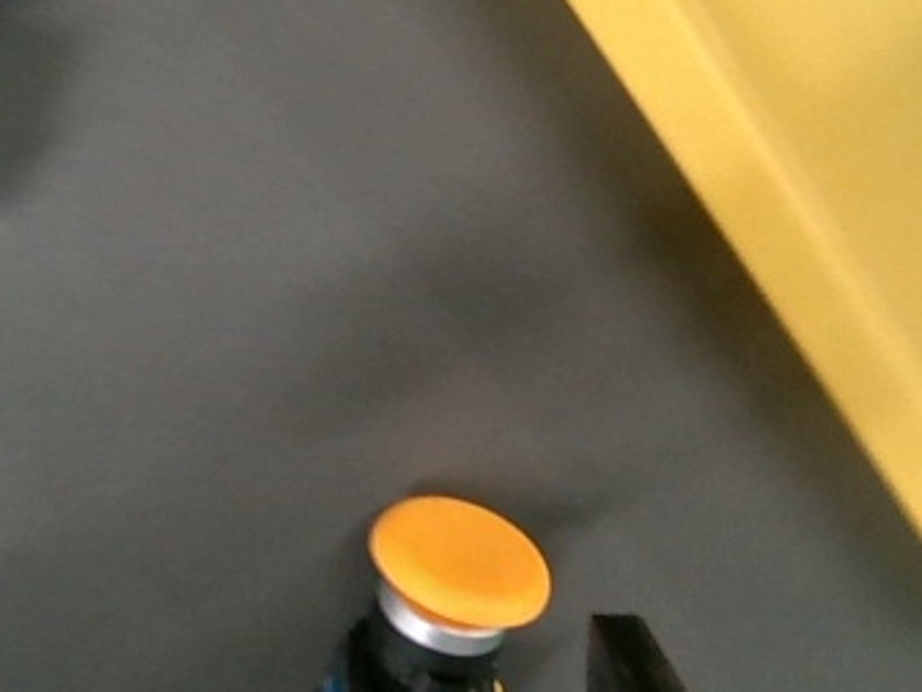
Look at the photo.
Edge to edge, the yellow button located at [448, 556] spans 0.037 metres.
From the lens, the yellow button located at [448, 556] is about 0.217 metres away.
